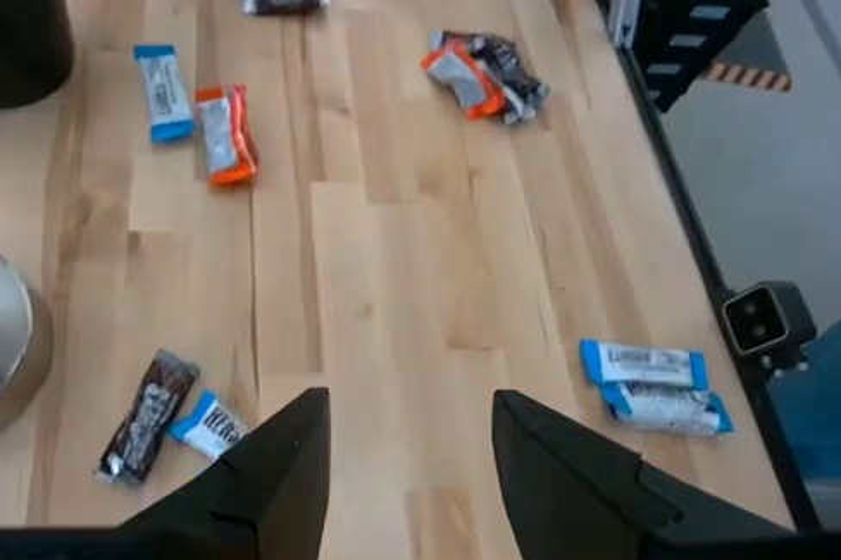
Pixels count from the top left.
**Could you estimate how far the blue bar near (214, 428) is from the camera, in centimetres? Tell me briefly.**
The camera is 33.3 centimetres from the blue bar near (214, 428).

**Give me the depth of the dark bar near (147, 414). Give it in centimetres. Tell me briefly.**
33.1 centimetres from the camera.

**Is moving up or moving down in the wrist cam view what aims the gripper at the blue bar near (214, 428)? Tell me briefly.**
Camera frame says down.

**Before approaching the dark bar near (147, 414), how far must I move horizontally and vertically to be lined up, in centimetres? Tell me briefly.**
That's 13.9 centimetres to the left and 11.3 centimetres down.

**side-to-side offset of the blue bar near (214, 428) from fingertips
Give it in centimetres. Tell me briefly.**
About 10.0 centimetres to the left.

